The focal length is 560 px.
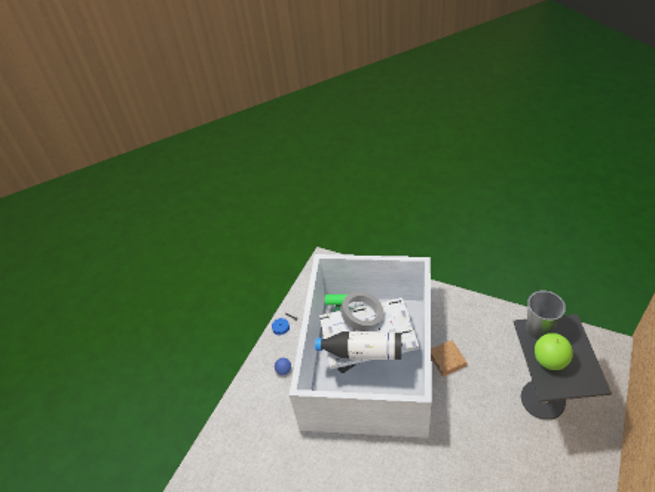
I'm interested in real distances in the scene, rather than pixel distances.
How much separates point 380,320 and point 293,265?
1618 millimetres

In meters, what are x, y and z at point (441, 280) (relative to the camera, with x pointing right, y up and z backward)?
(0.573, -0.174, -2.795)

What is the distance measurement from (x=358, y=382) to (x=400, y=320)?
18.5 cm

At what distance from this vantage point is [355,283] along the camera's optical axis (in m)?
1.53

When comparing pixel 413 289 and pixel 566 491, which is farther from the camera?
pixel 413 289

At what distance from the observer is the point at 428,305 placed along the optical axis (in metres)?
1.33

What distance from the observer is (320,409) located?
4.089ft

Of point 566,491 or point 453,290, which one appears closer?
point 566,491

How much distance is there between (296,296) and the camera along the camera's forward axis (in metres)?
1.61

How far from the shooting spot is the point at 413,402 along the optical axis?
46.28 inches

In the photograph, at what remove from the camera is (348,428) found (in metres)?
1.30

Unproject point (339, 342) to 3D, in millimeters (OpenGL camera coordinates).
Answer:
(28, -222, -1298)

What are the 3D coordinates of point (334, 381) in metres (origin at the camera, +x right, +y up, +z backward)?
(0.020, -0.337, -1.411)

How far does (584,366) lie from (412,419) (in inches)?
15.03

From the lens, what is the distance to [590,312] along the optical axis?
2580 millimetres

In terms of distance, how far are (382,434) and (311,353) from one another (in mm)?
254

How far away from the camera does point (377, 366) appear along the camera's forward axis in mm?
1427

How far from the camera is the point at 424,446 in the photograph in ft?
4.20

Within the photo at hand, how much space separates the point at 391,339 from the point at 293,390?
0.24m

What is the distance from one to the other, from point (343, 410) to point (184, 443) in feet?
4.43
